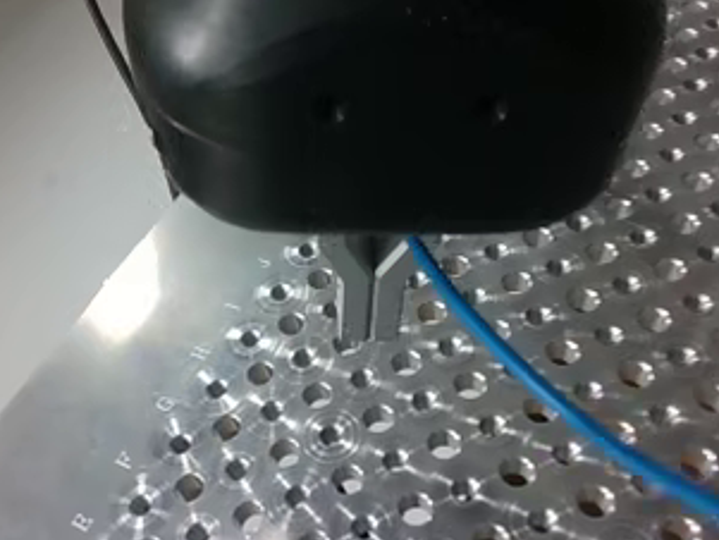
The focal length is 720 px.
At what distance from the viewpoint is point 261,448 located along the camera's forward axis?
208mm

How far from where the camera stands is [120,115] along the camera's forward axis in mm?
1449

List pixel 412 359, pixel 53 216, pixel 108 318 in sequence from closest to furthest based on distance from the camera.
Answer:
pixel 412 359
pixel 108 318
pixel 53 216

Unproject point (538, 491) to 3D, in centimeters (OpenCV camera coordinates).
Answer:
(4.7, 5.8, 19.1)

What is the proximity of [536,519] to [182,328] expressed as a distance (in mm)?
123

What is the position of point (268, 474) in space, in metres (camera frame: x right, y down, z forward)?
(-0.026, 0.058, 0.202)

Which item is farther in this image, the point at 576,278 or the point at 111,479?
the point at 576,278

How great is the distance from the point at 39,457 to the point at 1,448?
14 mm

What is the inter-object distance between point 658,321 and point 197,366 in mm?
140

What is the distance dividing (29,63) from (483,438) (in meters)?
1.693

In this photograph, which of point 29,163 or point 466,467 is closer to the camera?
point 466,467

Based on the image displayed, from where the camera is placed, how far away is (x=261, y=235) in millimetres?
259

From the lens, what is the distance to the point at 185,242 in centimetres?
26.2

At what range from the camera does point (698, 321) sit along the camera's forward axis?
0.710ft

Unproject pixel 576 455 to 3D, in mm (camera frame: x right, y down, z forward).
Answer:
(58, 49, 196)

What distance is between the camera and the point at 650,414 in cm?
20.1

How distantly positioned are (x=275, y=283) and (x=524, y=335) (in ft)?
0.272

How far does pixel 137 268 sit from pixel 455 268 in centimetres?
11.2

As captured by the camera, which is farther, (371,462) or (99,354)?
(99,354)

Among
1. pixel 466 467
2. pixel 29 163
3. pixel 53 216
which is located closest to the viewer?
pixel 466 467

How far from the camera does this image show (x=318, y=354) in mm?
225

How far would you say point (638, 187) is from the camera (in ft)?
0.824

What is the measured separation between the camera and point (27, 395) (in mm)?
228
